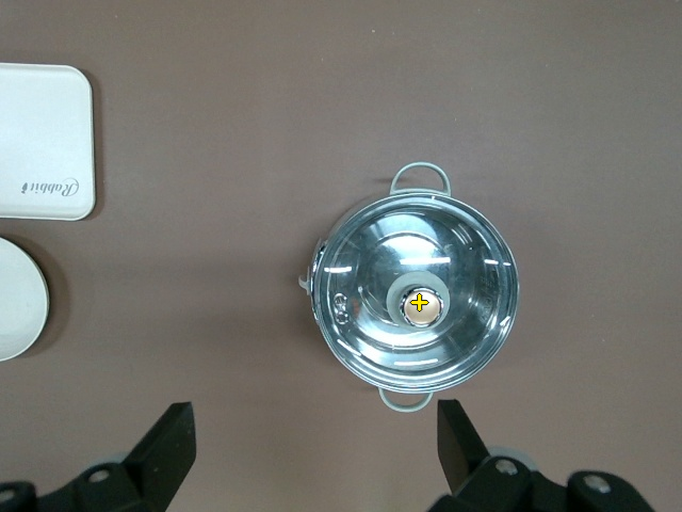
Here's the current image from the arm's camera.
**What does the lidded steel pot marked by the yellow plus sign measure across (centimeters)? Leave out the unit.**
23.7

